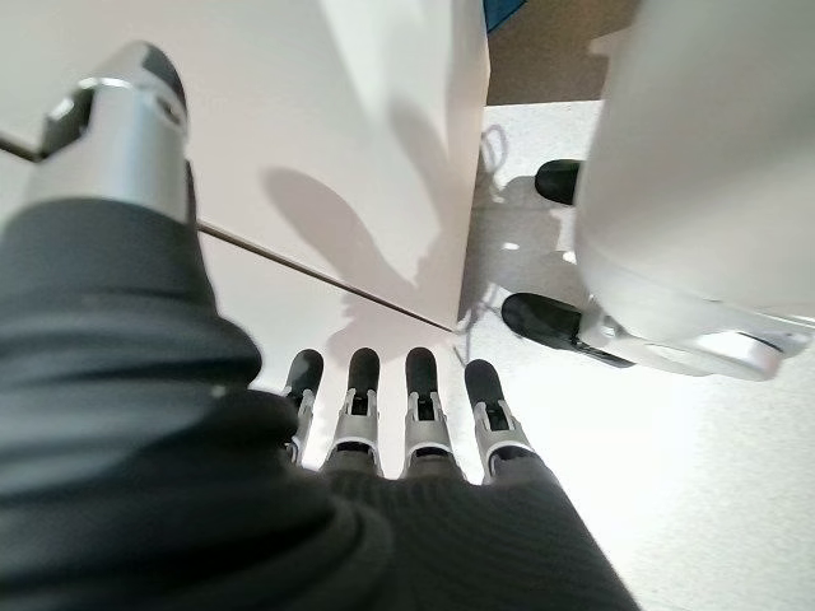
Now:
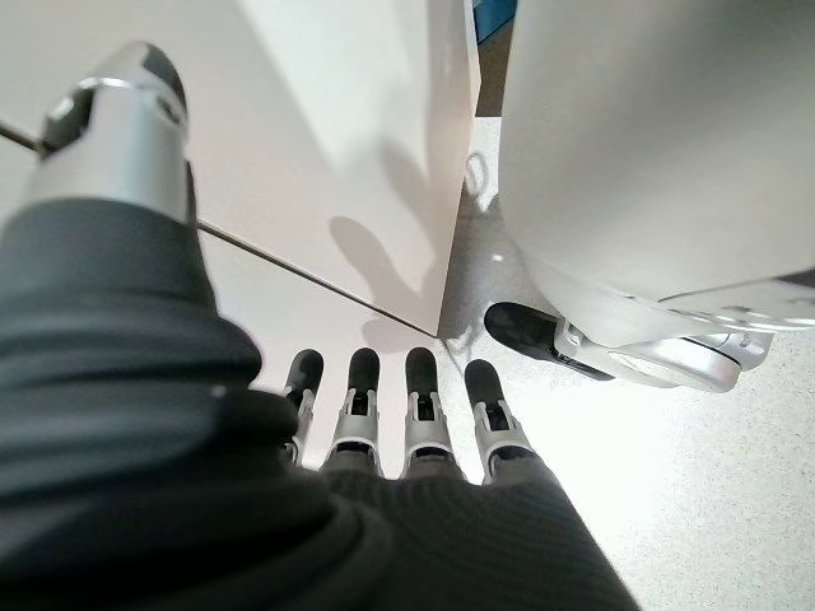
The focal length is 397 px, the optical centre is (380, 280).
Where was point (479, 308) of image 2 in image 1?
[495, 299]
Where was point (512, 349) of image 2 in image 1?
[530, 339]
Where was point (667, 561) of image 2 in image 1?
[693, 543]
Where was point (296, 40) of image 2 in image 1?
[332, 42]
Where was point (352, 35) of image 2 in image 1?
[380, 31]
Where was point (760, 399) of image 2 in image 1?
[781, 379]
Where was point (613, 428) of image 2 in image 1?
[634, 414]
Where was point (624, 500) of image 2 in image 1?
[648, 485]
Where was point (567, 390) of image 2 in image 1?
[587, 378]
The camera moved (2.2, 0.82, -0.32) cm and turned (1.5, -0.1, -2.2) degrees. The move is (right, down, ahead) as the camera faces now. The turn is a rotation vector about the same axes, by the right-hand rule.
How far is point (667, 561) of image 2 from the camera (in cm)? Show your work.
Match in image 1: (693, 543)
Lens distortion: too large to triangulate
Estimated depth ≈ 48.6 cm
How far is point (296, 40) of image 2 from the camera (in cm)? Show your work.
Match in image 1: (332, 42)
Lens distortion: small
Without the rotation = (332, 42) rotated by (-1.5, 0.1, 2.2) degrees = (342, 54)
Disparity in x = 342 - 296 = 46 px
Pixels from centre = 342 - 380 = -38 px
Depth = (focal length · move right - pixels from centre · move ahead) / disparity = (397 · 2.2 - (-38) · (-0.32)) / 46 = (873.4 - 12.16) / 46 = 861.24 / 46 = 18.7 cm
